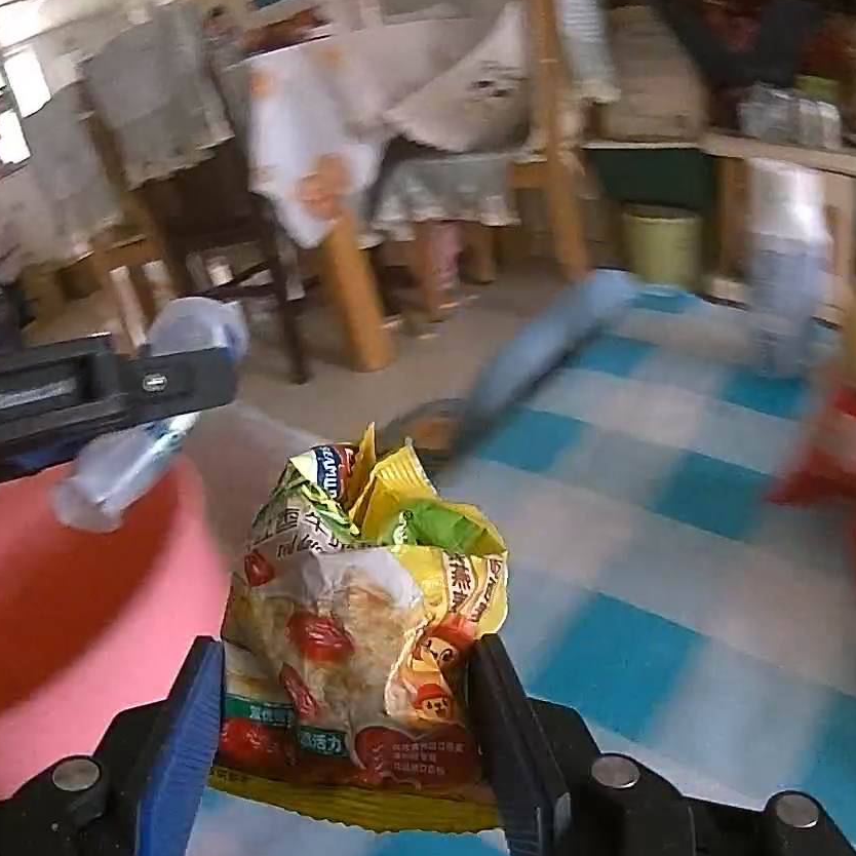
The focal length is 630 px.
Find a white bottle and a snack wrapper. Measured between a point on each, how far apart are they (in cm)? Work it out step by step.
White bottle: pixel (119, 465), depth ≈ 18.6 cm
Snack wrapper: pixel (370, 581), depth ≈ 10.2 cm
Difference across the image ≈ 7.9 cm
Depth difference = 18.6 − 10.2 = 8.4 cm
Distance = √(difference across the image² + depth difference²) = √(7.9² + 8.4²) = 11.5 cm
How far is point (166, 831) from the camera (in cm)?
7.1
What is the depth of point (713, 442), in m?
0.305
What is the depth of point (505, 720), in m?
0.085
